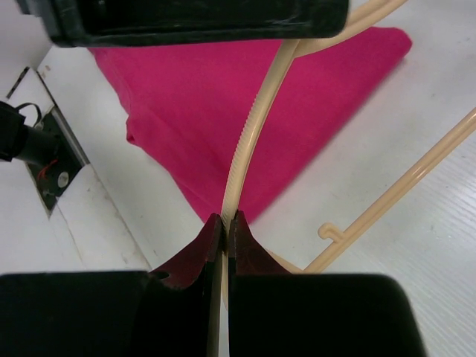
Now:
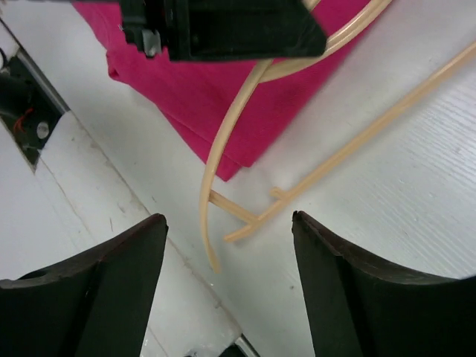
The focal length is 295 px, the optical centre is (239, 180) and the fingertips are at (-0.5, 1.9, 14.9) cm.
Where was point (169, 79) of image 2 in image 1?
[177, 146]
